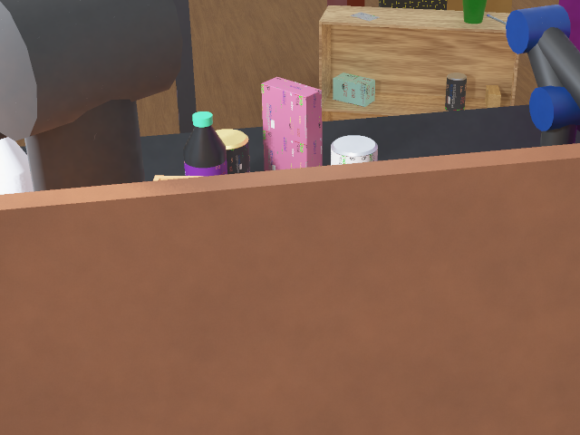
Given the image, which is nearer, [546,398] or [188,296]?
[188,296]

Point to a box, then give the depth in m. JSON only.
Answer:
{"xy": [291, 125], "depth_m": 1.559}

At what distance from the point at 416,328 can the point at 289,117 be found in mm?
935

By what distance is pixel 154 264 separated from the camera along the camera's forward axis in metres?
0.597

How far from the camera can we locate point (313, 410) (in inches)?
26.47

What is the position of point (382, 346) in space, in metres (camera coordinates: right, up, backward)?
(0.062, -0.087, -0.656)

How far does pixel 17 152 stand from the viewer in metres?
1.193

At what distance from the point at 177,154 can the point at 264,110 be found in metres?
0.251

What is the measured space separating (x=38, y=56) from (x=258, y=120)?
345.5 centimetres

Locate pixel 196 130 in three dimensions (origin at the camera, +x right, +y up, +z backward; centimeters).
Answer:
(-14.1, 13.0, -147.0)

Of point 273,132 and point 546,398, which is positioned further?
point 273,132

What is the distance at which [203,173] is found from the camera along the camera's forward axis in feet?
4.853

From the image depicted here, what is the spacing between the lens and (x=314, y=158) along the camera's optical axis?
157.9 centimetres

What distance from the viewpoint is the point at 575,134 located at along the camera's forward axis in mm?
1479

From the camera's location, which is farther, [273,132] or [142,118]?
[142,118]

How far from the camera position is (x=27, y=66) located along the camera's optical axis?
0.613m

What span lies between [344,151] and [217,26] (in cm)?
377.9

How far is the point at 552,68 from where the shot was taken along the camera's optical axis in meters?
1.457
